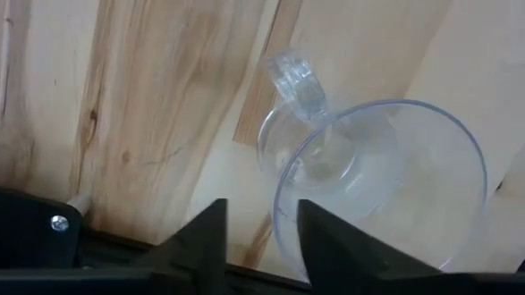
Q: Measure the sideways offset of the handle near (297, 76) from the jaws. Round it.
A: right 0.02 m
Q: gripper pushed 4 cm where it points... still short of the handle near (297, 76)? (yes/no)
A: yes
